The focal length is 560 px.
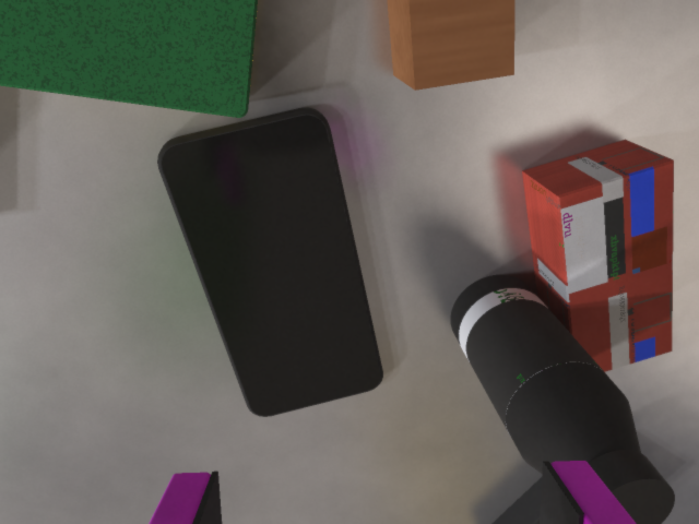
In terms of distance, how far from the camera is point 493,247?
286mm

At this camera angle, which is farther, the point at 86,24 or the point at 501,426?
the point at 501,426

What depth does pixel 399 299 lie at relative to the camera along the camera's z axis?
0.29m

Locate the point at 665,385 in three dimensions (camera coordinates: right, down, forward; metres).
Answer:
(0.194, 0.076, 0.346)

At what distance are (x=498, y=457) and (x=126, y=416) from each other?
0.22 meters

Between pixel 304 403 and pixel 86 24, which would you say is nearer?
pixel 86 24

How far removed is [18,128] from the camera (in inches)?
9.05

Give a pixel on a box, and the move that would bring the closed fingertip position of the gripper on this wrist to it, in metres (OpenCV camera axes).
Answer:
[606, 249], offset (0.106, -0.070, 0.101)

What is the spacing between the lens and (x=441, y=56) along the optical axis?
8.03 inches

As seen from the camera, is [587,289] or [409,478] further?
[409,478]

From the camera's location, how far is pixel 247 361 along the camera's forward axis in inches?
11.25

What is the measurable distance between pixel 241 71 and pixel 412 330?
16.1 cm

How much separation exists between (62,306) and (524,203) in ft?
0.75

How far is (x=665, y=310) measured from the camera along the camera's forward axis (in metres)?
0.27

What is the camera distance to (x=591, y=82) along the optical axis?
25.5cm

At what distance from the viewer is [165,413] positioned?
30.3 cm

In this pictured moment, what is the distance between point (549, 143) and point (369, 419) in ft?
0.58

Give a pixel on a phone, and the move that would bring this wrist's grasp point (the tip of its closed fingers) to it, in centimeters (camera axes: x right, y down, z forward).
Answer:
[276,258], offset (-4.2, -6.6, 11.2)

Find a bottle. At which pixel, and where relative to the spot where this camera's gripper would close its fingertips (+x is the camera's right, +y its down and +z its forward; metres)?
(555, 393), offset (0.069, -0.015, 0.064)

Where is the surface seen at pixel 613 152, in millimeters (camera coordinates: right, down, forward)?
(122, -51, 260)

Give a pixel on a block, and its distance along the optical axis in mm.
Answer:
[451, 40], 202 mm
